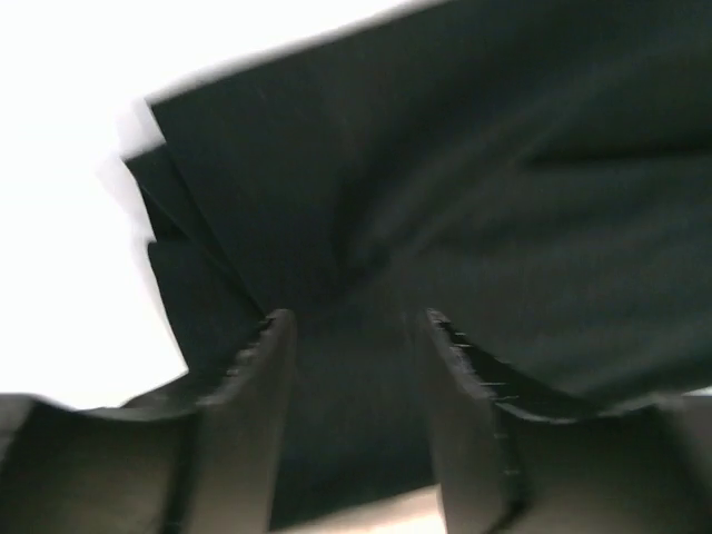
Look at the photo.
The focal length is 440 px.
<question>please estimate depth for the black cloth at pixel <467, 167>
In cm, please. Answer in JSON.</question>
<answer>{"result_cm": 17.6}</answer>
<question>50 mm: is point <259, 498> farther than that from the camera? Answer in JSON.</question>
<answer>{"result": true}</answer>
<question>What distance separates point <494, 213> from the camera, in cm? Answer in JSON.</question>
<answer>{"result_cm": 18.5}</answer>
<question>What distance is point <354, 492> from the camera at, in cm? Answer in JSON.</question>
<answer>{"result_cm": 21.5}</answer>
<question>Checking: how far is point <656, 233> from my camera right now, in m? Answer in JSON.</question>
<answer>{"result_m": 0.201}</answer>
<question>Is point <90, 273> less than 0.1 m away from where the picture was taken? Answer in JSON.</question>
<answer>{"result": false}</answer>
